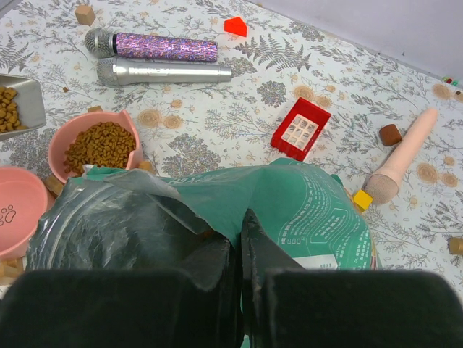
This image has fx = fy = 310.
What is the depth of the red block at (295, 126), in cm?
56.8
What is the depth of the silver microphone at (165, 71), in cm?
53.7
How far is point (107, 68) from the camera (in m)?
0.527
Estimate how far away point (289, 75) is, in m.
0.613
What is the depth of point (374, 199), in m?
0.499
